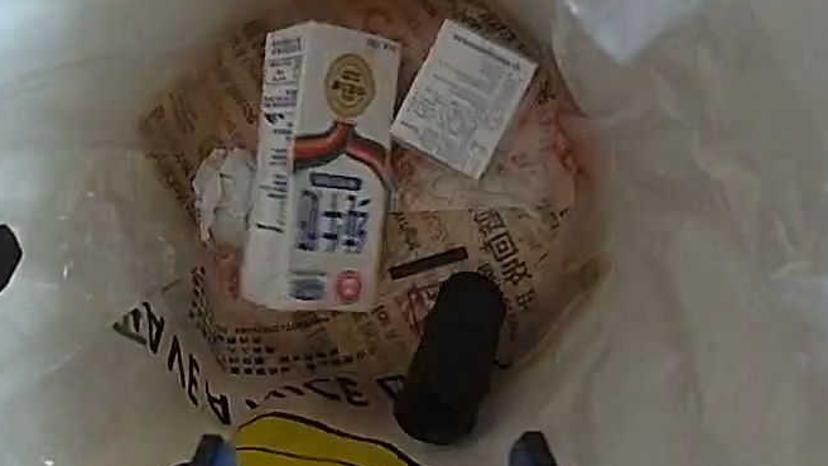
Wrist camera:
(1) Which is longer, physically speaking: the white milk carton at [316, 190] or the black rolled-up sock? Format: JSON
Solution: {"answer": "white milk carton"}
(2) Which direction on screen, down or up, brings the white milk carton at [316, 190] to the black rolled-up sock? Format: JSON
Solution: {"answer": "down"}
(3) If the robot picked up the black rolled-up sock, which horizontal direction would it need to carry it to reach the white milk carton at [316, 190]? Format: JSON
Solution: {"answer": "left"}
